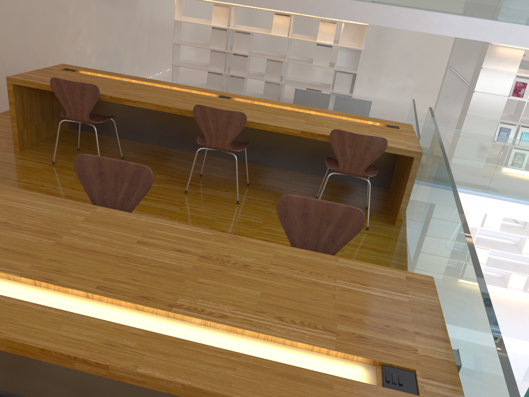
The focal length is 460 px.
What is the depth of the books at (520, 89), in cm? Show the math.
Endpoints: (522, 82), (517, 97)
Physical span ≈ 22.2 cm
Span in the image = sqrt((522 - 517)^2 + (97 - 82)^2) = 16 px
Distance from the camera = focal length * physical span / span in the image = 460 * 22.2 / 16 = 638.2 cm
